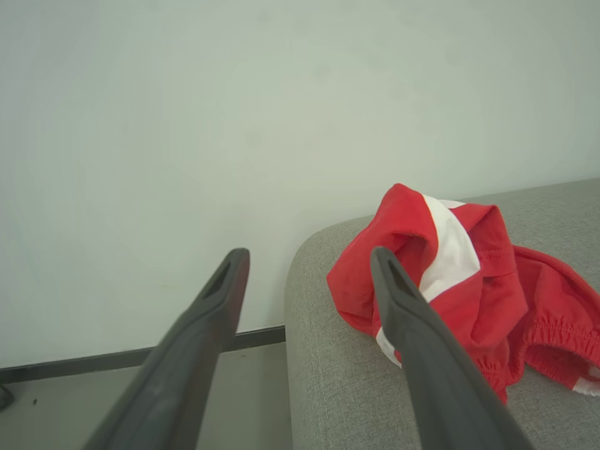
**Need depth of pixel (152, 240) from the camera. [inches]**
Pixel (152, 240) sits about 21 in away.

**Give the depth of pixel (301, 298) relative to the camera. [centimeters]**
Roughly 36 cm from the viewpoint.

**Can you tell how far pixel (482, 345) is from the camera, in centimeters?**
The depth is 16 cm.

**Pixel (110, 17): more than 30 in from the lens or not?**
No.

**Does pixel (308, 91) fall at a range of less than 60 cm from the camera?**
Yes.

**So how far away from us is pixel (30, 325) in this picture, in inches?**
Roughly 25 in.

